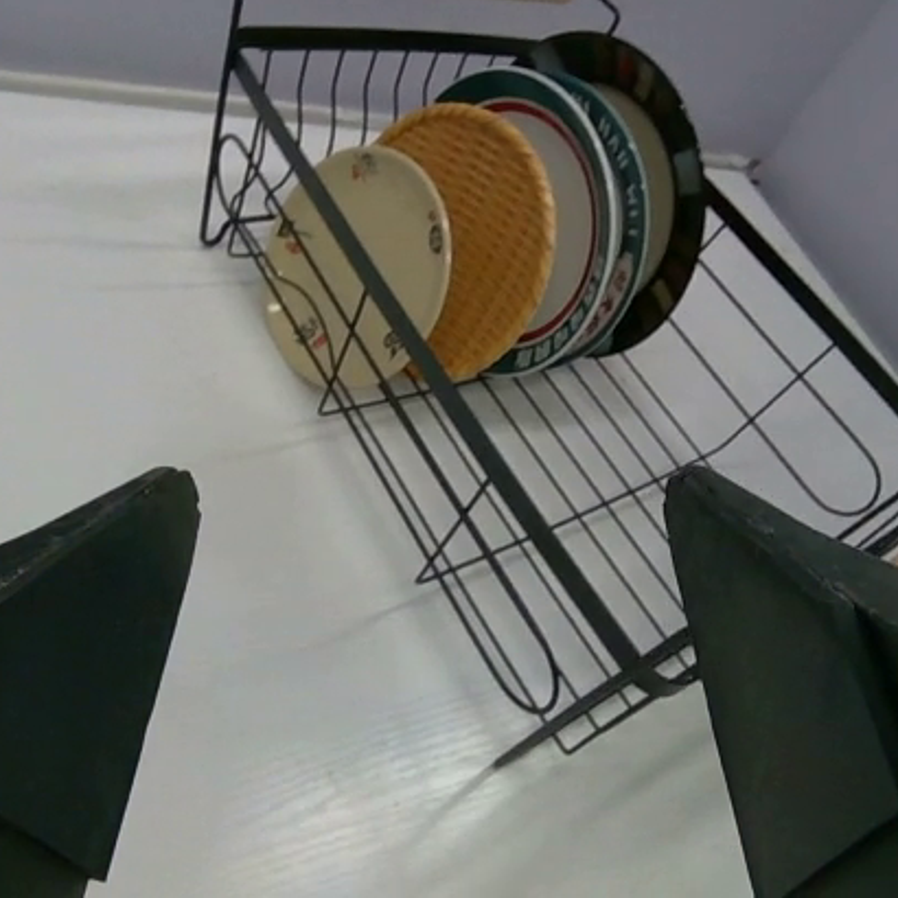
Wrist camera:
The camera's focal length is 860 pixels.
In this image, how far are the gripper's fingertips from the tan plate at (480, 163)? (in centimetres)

40.9 centimetres

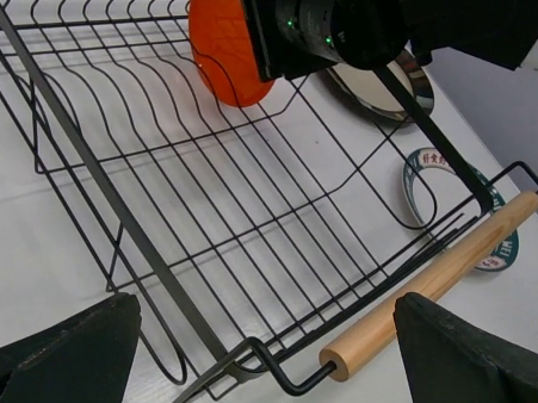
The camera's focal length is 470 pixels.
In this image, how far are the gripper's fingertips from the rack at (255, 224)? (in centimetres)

33.6 centimetres

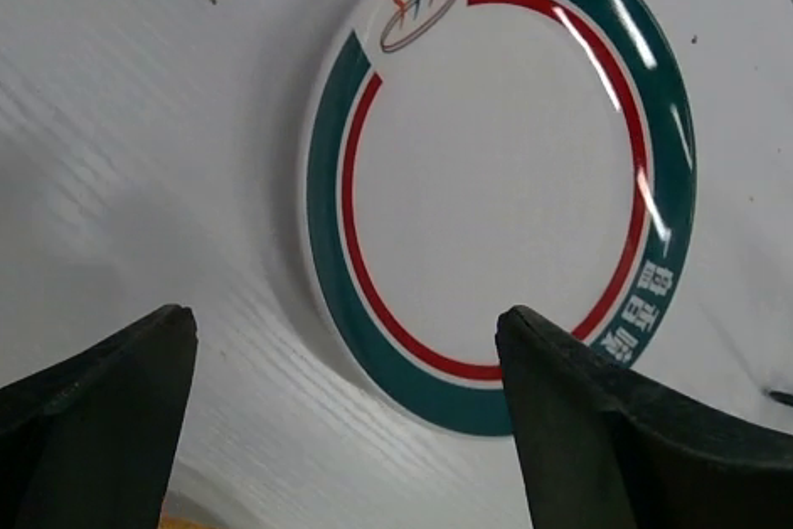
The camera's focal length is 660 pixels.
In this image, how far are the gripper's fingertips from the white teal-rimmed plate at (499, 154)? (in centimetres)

15.9 centimetres

